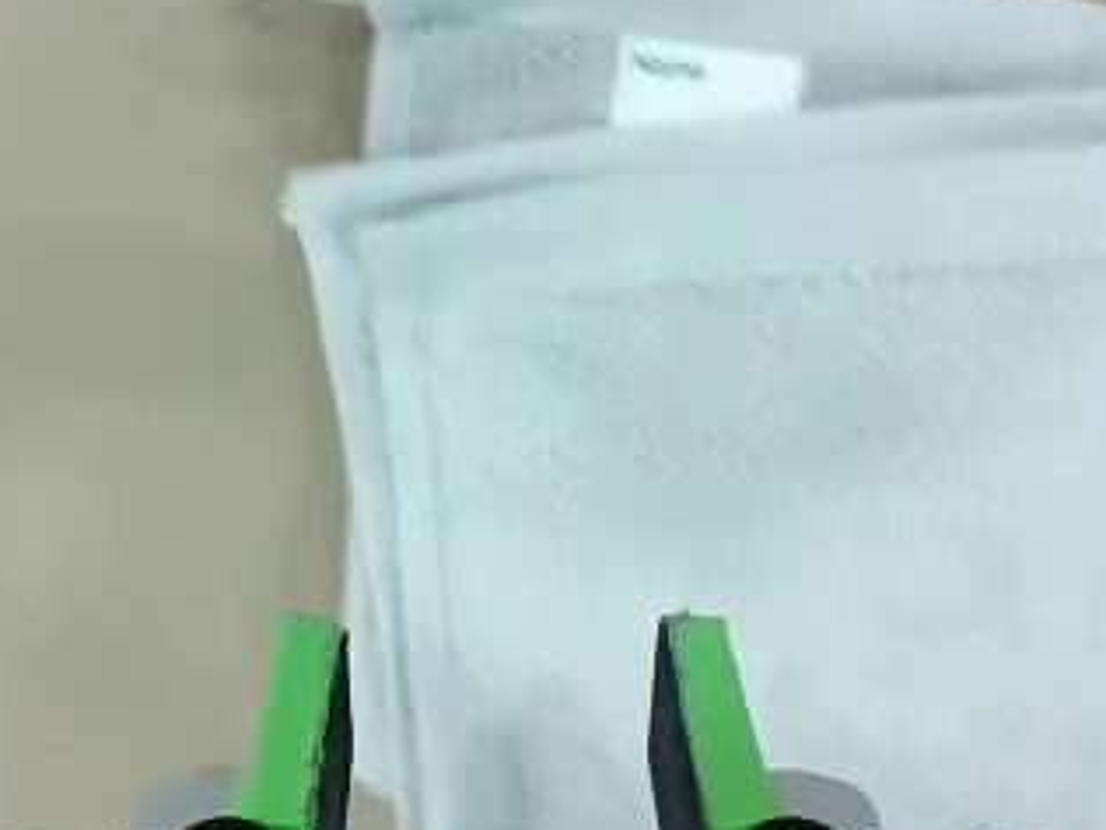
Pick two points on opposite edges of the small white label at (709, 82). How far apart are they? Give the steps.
Physical size ≈ 3.2 cm
Edges: (617, 82), (806, 82)
Apparent size = 806 - 617 = 189 px
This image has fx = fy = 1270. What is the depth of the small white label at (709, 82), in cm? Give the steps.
Depth = focal length · physical size / apparent size = 1270 · 3.2 / 189 = 21.5 cm
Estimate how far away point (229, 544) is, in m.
0.25
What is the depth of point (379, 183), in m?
0.21
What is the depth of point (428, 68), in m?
0.21
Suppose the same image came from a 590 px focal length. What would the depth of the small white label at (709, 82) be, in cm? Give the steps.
Depth = focal length · physical size / apparent size = 590 · 3.2 / 189 = 10.0 cm
